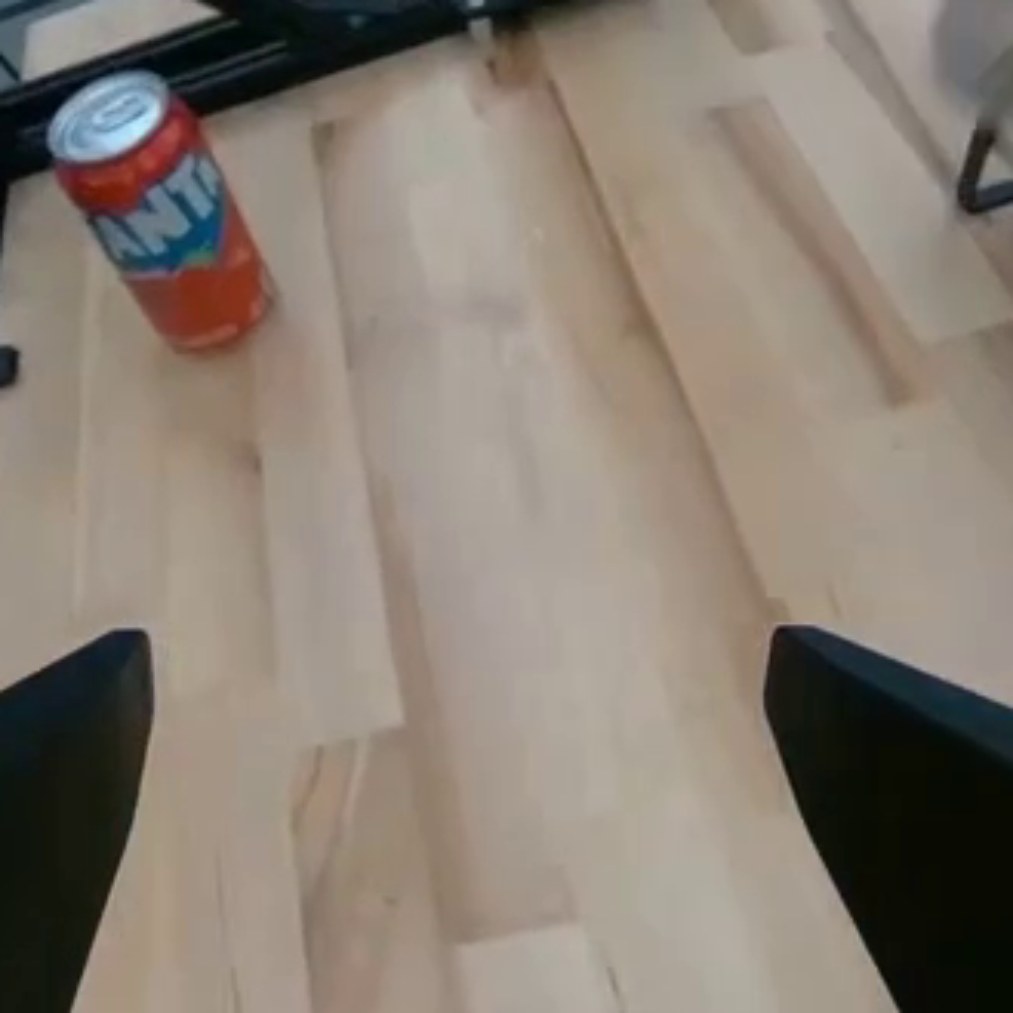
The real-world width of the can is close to 5.9 cm.
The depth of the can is 41.2 cm.
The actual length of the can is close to 12.9 cm.
